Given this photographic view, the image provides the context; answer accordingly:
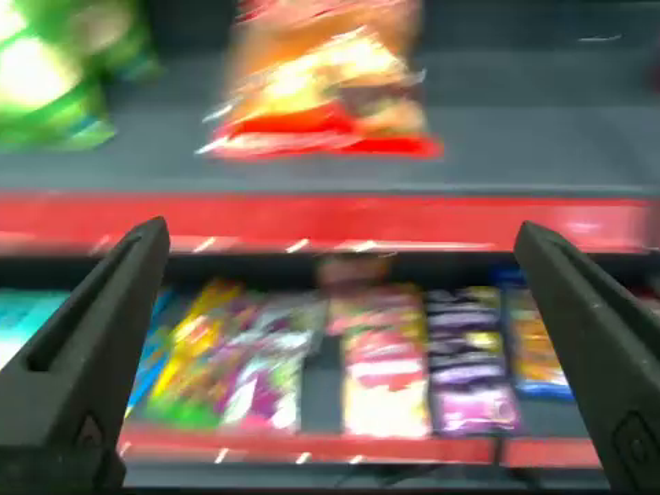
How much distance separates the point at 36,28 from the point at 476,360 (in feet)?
2.184

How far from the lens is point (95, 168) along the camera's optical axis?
354mm

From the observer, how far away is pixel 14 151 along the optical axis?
377 millimetres

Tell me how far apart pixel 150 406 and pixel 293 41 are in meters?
0.533

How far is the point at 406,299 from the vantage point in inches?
29.87

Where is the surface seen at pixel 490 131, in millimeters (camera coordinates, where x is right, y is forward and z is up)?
(141, 401, 102)

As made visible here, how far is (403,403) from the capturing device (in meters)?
0.636

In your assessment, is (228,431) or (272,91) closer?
(272,91)

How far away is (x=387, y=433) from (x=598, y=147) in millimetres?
438

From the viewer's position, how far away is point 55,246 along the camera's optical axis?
1.142 ft

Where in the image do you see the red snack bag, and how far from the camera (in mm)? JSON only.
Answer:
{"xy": [319, 76], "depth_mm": 349}

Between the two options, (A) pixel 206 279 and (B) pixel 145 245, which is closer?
(B) pixel 145 245

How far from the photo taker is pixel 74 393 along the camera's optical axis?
0.072 m

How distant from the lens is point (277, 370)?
655mm

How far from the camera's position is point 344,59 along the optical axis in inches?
13.66

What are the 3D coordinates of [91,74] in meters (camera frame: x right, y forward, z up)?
(-0.219, 0.403, 0.159)

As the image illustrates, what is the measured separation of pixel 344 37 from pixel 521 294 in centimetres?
55.1

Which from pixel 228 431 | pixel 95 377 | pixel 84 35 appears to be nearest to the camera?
pixel 95 377
